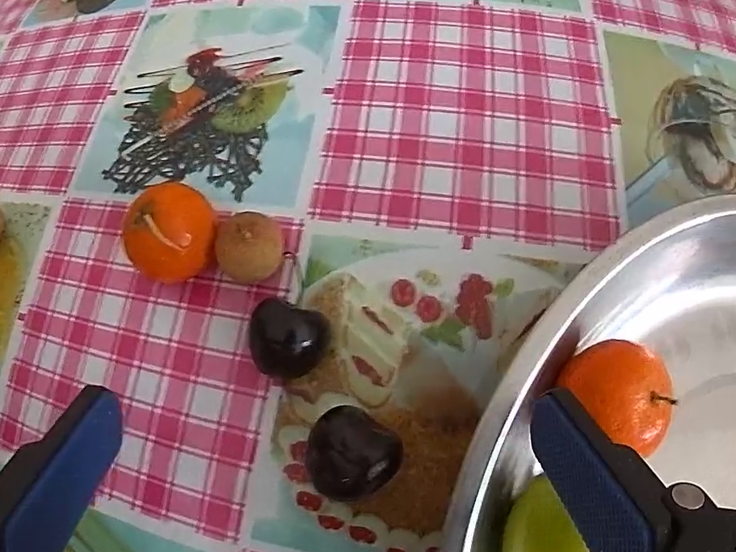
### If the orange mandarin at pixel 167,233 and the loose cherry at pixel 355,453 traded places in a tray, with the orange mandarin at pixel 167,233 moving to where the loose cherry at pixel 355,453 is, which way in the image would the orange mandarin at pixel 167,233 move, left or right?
right

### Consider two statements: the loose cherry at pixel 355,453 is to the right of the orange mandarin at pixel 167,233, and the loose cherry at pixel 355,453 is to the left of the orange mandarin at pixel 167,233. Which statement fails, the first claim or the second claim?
the second claim

